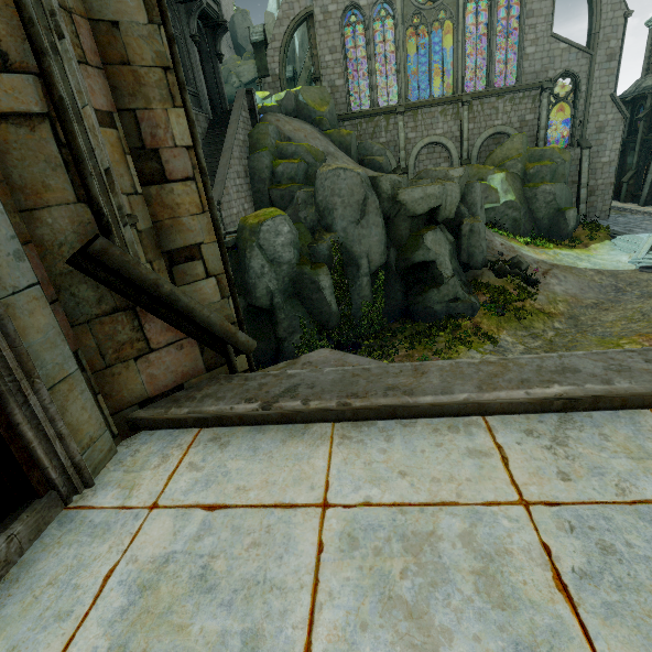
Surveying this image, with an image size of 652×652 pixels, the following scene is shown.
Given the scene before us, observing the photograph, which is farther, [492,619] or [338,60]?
[338,60]

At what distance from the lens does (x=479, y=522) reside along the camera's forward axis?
2.23 m

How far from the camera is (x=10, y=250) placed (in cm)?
243

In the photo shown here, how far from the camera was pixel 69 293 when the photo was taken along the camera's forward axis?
288 cm

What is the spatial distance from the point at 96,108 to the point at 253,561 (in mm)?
4802

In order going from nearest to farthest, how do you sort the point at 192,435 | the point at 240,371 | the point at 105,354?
the point at 105,354 < the point at 192,435 < the point at 240,371

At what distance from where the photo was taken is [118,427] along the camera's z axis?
338cm

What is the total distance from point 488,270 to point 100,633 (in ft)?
71.4

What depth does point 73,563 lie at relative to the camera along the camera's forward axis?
2.35 metres

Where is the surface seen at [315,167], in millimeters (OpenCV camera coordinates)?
(-647, -9708, 21309)

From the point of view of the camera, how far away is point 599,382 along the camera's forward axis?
9.53ft

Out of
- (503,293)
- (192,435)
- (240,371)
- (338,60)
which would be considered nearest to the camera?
(192,435)

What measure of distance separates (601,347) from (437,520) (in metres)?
16.1

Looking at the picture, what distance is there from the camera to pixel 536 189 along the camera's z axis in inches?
977

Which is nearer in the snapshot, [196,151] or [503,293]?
[196,151]

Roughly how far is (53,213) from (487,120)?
105 ft

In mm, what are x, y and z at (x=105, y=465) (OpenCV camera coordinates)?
(-1928, 1212, 3122)

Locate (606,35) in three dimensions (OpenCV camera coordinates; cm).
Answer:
(1980, -2052, 2420)

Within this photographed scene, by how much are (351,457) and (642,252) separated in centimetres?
2731

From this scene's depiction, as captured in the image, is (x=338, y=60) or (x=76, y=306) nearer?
(x=76, y=306)

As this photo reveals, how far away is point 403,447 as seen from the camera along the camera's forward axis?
287 cm

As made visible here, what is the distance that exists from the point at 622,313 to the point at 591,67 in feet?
67.4

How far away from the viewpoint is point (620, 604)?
176 cm
